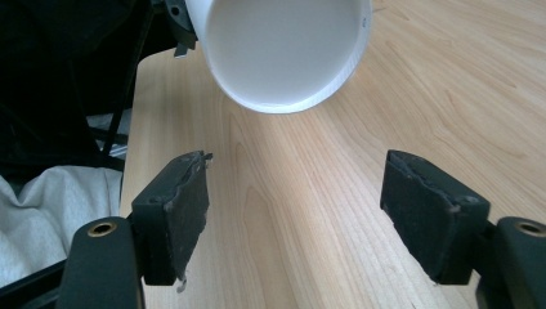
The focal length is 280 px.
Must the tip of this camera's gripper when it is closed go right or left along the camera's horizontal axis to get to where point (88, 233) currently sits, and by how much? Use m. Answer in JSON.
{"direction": "left", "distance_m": 0.051}

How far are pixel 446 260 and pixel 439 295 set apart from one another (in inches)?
5.57

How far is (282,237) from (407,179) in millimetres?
153

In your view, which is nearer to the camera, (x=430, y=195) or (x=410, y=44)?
(x=430, y=195)

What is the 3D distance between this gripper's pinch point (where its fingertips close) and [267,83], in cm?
3.7

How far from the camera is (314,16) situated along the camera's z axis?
0.084 meters

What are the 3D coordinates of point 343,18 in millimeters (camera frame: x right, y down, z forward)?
(22, -42, 85)

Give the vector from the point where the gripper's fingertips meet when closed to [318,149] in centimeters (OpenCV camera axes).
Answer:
(3.6, -1.1, 15.8)

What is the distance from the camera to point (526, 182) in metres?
0.214

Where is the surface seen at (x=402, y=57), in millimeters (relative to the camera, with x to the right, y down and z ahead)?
(159, -119, 341)

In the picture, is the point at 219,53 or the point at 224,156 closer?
the point at 219,53

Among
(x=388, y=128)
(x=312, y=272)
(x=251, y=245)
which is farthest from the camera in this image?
(x=388, y=128)

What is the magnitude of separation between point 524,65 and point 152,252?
39.3 centimetres

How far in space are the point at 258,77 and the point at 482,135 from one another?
0.811 ft

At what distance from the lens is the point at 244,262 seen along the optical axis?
21.3 cm

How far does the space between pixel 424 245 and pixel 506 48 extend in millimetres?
363

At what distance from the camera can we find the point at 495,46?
1.061 feet

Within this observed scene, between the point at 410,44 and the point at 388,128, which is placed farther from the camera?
the point at 410,44

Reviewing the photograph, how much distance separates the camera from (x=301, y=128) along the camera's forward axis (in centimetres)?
29.3

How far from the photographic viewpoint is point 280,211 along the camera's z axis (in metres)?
0.235

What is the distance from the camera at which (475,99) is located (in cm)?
27.7

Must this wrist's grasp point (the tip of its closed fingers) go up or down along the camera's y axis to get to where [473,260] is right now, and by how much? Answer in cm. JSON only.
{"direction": "down", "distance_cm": 1.9}

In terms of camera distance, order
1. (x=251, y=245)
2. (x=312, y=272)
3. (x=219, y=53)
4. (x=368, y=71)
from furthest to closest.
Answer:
(x=368, y=71) → (x=251, y=245) → (x=312, y=272) → (x=219, y=53)

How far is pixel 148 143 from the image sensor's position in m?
0.320

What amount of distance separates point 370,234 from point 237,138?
0.163 meters

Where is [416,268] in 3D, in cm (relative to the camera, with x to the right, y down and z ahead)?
(9.8, 7.8, 18.9)

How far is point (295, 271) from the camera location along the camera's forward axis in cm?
20.2
